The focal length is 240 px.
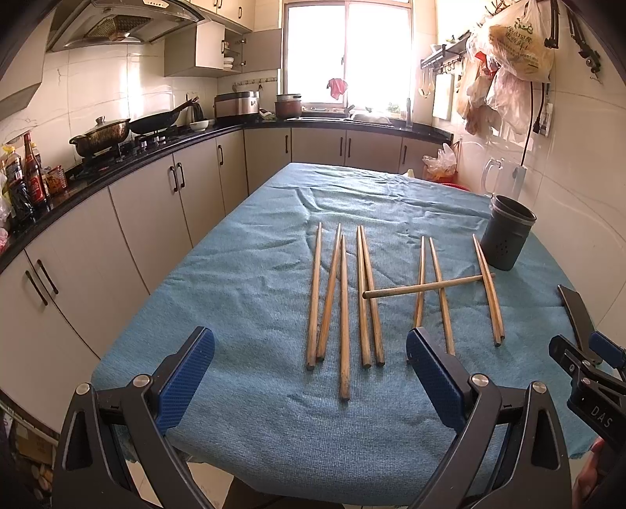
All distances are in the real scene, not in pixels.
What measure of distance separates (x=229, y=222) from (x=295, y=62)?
2.113 meters

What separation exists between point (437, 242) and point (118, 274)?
1019 mm

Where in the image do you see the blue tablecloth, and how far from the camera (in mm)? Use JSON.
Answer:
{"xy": [243, 282], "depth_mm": 265}

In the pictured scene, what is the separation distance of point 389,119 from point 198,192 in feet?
5.295

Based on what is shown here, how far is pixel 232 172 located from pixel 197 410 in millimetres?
1585

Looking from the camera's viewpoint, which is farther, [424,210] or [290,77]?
[290,77]

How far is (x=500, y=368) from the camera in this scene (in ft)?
0.558

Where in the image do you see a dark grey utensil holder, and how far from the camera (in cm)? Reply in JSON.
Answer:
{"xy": [506, 234], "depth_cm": 27.4}

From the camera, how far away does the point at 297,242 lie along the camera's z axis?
33.8 centimetres

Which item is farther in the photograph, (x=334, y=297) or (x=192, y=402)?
(x=334, y=297)

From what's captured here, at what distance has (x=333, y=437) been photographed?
0.439 ft

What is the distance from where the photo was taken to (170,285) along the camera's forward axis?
0.834 feet

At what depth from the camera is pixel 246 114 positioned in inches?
56.43

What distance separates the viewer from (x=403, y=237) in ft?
1.177

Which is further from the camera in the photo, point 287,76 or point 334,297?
point 287,76

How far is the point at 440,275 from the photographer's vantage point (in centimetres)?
28.1

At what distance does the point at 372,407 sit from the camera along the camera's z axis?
0.505 feet

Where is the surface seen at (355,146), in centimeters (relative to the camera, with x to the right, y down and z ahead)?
(29.0, -75.1, 143.1)

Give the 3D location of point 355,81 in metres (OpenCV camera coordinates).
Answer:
(0.376, -1.539, 1.615)
